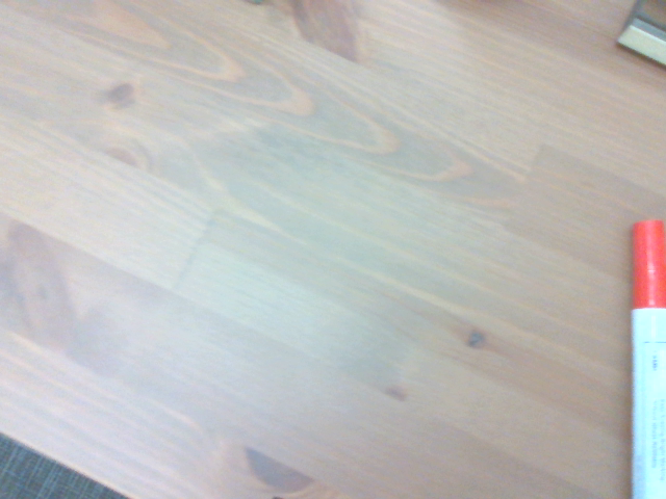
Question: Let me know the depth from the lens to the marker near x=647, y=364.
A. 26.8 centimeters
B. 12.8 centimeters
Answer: A.

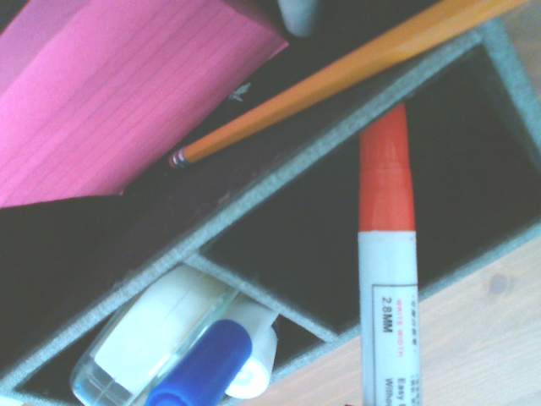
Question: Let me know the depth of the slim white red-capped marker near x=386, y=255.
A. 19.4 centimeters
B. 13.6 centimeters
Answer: B.

